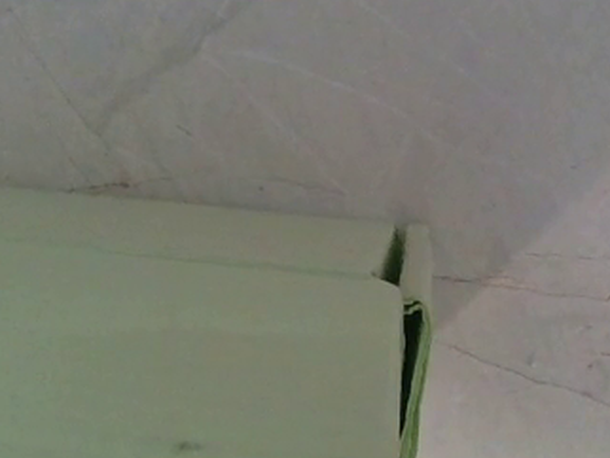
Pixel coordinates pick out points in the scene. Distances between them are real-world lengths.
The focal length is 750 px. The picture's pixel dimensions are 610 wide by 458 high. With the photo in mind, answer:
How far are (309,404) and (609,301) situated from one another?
125 millimetres

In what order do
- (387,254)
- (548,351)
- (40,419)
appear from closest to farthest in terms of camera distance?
(40,419) → (387,254) → (548,351)

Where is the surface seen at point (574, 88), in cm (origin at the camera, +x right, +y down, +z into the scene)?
(7.0, -3.7, 18.7)

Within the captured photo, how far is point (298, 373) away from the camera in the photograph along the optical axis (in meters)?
0.102

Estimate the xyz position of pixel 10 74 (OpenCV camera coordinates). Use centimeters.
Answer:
(-8.3, -4.3, 21.9)

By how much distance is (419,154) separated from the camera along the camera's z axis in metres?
0.198

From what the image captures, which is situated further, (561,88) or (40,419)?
(561,88)

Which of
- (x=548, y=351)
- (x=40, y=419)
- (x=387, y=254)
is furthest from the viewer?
(x=548, y=351)

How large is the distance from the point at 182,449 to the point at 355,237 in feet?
0.333

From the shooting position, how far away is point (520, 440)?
0.656 feet

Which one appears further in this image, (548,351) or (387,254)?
(548,351)

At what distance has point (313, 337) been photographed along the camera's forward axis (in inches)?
4.33

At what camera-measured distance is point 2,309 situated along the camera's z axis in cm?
11.5

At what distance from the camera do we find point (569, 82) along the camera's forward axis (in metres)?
0.188

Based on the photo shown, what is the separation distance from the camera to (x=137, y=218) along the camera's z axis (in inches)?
7.13

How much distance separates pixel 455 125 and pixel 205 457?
0.131 metres

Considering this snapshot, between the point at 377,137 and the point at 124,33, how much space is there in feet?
0.249

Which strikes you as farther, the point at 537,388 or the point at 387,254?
the point at 537,388

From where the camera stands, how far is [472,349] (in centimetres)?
20.0

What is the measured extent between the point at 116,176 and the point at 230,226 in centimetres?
5.0

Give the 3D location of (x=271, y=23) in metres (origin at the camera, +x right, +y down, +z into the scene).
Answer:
(-0.009, -0.055, 0.202)

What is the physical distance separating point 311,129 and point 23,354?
0.376 feet

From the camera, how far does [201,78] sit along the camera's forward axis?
208 mm
